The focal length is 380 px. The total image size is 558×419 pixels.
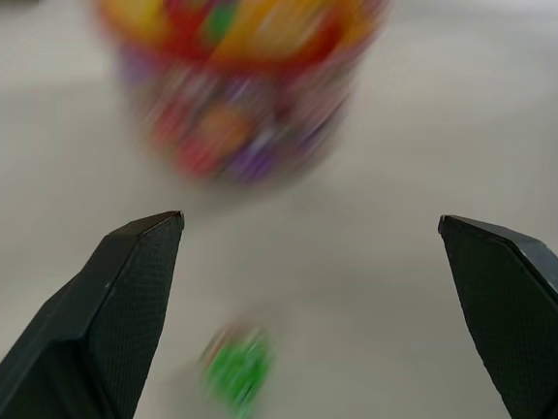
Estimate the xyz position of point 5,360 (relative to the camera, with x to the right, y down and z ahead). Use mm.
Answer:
(-38, 21, 54)

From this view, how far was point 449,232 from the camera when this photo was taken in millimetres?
97

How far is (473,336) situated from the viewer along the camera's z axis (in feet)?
0.279

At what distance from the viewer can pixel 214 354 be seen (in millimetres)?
150

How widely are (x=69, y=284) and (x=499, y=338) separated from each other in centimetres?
8.1

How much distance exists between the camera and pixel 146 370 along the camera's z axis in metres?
0.076

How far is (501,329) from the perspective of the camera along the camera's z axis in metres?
0.074

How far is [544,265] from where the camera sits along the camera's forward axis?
0.219 ft

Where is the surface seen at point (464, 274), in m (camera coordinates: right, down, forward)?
(0.044, 0.015, 0.089)

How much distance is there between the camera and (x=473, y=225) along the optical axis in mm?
87

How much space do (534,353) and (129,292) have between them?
0.072m

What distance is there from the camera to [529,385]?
0.216 feet

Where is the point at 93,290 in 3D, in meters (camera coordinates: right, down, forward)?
(-0.030, 0.013, 0.063)

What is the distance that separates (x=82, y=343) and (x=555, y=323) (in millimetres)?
73

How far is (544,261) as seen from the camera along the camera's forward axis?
68mm
